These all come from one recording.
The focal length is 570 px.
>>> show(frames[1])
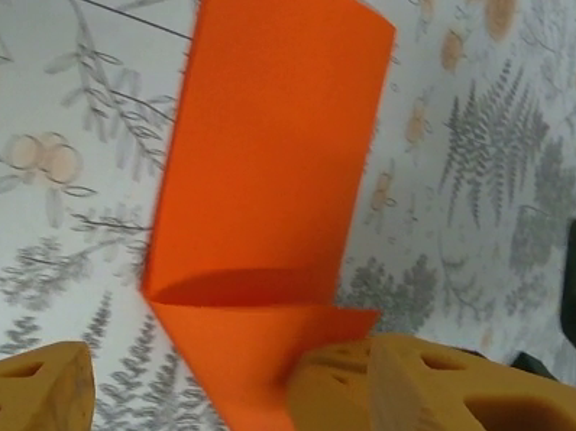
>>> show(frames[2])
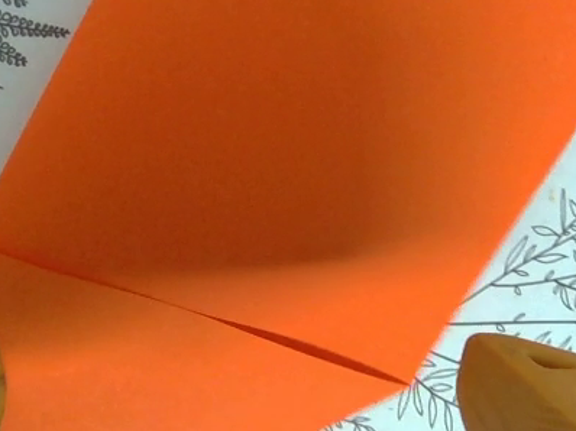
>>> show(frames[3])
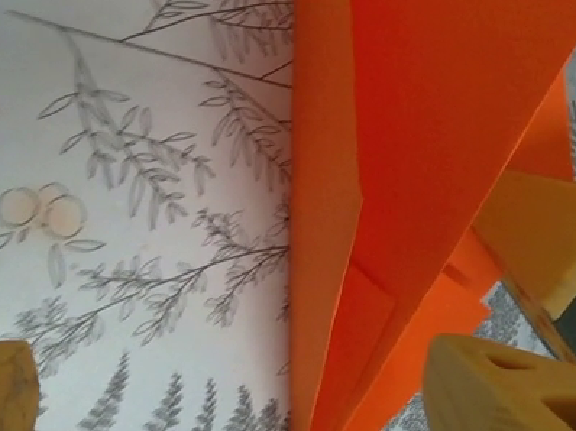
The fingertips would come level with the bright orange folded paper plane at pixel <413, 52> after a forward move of 4.7 cm.
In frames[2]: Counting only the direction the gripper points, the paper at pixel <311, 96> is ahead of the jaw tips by 2.7 cm.
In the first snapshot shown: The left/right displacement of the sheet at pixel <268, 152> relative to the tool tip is 1.3 cm to the right.
